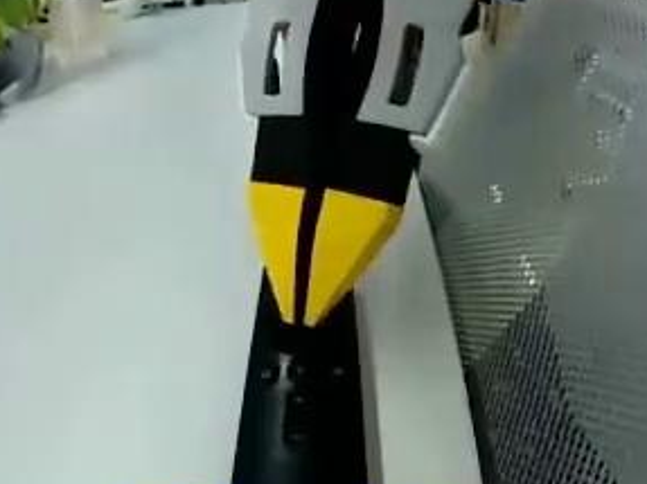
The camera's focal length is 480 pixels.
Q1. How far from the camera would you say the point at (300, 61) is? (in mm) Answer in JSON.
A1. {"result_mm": 154}

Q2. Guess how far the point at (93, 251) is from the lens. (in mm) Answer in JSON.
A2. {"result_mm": 232}

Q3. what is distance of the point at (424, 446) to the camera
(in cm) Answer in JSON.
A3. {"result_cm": 14.3}

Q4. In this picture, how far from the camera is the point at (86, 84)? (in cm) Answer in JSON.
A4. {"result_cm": 53.9}

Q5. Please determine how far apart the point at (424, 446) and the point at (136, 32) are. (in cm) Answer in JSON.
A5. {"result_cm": 101.6}

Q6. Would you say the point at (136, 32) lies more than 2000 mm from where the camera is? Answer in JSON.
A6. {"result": false}

